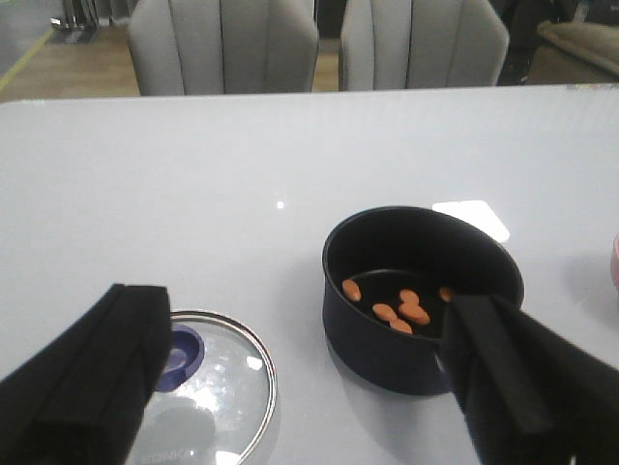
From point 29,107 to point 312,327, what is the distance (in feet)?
2.120

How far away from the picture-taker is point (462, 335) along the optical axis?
0.088m

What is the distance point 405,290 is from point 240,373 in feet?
0.608

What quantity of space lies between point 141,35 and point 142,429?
0.990 m

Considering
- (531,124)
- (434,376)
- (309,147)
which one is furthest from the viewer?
(531,124)

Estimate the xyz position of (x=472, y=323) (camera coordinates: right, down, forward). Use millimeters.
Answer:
(30, 21, 88)

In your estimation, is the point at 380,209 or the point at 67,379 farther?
the point at 380,209

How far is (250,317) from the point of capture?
1.518 feet

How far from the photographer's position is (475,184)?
686 millimetres

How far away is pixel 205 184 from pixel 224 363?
0.293m

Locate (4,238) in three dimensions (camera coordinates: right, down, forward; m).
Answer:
(-0.345, 0.031, 0.540)

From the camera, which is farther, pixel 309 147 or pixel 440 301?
pixel 309 147

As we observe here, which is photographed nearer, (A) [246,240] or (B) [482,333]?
(B) [482,333]

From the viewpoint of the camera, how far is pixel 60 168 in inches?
25.98

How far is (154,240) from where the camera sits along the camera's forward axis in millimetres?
551

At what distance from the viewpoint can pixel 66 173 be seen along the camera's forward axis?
25.60 inches

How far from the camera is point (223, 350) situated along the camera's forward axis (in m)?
0.431

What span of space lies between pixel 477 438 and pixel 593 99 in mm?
1069

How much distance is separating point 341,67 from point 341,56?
2.8 centimetres

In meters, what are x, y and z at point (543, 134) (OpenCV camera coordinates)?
(0.402, -0.133, 0.826)

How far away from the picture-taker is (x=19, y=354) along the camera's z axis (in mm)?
421

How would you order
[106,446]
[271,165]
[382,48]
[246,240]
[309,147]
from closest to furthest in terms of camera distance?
[106,446]
[246,240]
[271,165]
[309,147]
[382,48]

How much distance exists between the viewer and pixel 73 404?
6.7 centimetres
